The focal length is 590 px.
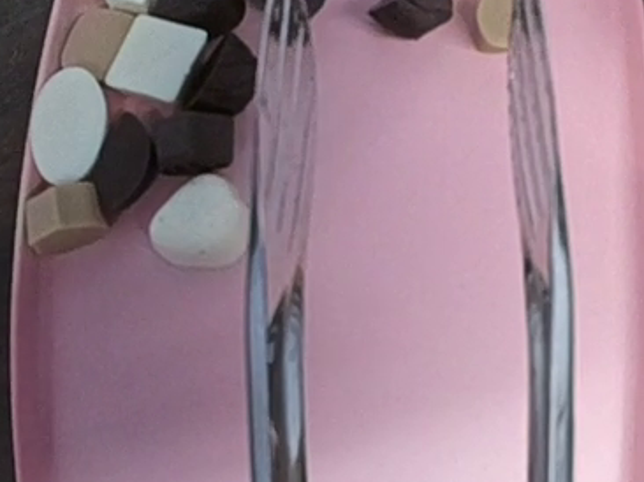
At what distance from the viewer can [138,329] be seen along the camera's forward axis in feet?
0.629

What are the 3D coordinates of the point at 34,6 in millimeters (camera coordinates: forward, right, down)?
(213, -119, -97)

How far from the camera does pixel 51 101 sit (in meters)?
0.186

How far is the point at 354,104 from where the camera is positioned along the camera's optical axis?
0.200 metres

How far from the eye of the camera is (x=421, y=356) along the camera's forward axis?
18.8 centimetres

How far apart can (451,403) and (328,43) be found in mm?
131

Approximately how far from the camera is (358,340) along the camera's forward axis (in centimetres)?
18.9

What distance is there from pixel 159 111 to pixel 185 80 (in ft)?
0.047

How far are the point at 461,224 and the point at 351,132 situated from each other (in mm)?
48

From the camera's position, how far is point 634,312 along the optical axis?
18.5 centimetres

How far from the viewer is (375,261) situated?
0.193 metres

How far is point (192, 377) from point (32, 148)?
0.310ft

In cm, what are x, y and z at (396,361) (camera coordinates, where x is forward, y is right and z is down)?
(18.8, 2.4, 3.9)

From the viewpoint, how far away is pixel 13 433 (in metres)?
0.190

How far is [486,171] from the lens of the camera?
19.6 cm

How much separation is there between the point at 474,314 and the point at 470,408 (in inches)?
1.25

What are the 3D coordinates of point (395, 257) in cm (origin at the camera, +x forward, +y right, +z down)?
(19.3, 2.4, 0.5)

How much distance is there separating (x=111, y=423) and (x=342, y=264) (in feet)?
0.313
